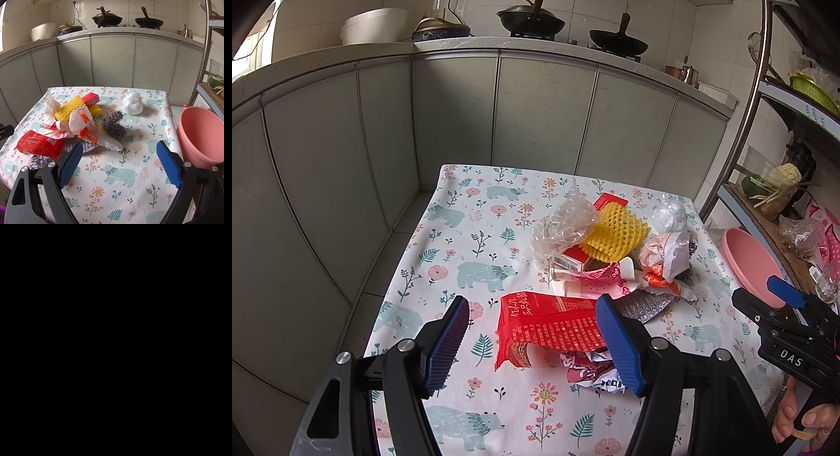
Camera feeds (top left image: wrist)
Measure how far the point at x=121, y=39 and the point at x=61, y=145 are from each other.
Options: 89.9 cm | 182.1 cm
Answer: 89.9 cm
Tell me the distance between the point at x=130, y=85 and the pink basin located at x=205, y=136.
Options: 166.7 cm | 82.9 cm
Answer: 82.9 cm
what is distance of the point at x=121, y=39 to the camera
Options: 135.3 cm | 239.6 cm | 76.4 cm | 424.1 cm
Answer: 76.4 cm
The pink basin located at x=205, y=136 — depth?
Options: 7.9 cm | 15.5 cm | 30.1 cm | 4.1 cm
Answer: 30.1 cm
